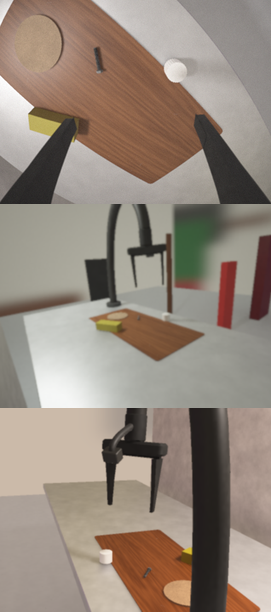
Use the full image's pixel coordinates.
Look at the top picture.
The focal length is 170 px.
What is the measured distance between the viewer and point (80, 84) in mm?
275

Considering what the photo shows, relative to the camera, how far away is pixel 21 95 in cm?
28.4

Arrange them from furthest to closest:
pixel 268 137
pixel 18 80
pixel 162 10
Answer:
1. pixel 268 137
2. pixel 18 80
3. pixel 162 10

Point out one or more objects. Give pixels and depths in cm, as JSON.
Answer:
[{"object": "bolt", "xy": [97, 61], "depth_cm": 25.2}, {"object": "block", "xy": [47, 121], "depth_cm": 27.6}, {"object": "cap", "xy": [175, 70], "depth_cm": 24.0}, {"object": "coaster", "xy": [38, 43], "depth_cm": 23.8}]

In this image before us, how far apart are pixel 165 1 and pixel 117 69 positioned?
128mm

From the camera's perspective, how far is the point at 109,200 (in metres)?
0.433

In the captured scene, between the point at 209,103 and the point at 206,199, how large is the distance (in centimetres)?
35.4

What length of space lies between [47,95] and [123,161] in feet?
0.671

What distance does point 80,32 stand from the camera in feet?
0.779

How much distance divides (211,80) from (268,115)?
1.534 m

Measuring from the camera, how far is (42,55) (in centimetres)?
24.7

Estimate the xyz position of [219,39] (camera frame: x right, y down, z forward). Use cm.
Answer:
(56.4, -41.8, 100.1)

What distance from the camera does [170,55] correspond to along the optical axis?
0.842ft

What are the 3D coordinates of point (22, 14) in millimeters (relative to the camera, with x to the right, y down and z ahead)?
(-192, -144, 218)

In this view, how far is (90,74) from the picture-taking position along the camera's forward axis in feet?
0.878

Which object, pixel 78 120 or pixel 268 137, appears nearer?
pixel 78 120

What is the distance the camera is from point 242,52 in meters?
1.033
